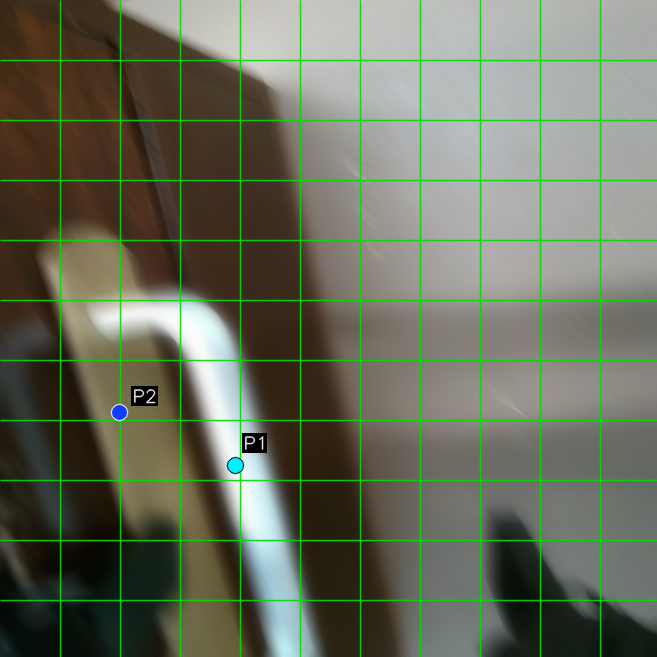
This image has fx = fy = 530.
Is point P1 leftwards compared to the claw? yes
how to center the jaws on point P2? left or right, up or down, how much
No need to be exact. Getting the TCP in line with point P2 takes 5cm to the left and 4cm up.
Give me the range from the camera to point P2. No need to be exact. Point P2 is at a depth of 14cm.
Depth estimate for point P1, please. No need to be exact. The camera depth at point P1 is 13cm.
